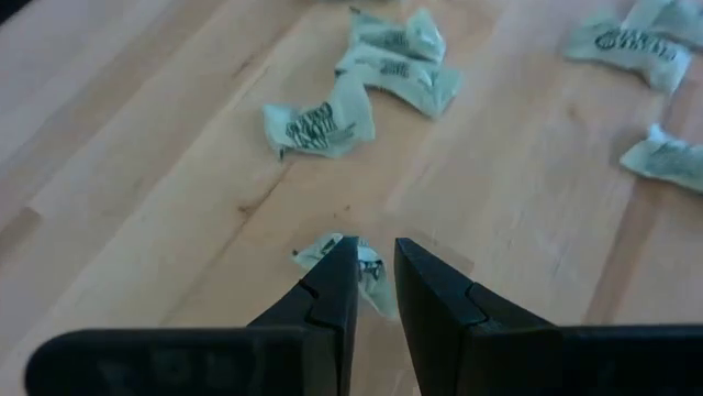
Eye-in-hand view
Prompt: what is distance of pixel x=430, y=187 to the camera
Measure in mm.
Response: Somewhere near 153 millimeters.

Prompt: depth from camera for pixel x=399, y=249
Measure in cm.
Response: Estimated at 10.2 centimeters.

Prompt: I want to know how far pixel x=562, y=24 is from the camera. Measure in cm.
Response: Pixel x=562, y=24 sits about 18.4 centimeters away.

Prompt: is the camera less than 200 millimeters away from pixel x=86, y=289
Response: yes

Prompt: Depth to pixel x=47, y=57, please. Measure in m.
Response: 0.184 meters or so.

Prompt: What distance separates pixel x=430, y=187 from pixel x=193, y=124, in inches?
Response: Approximately 4.4 inches.

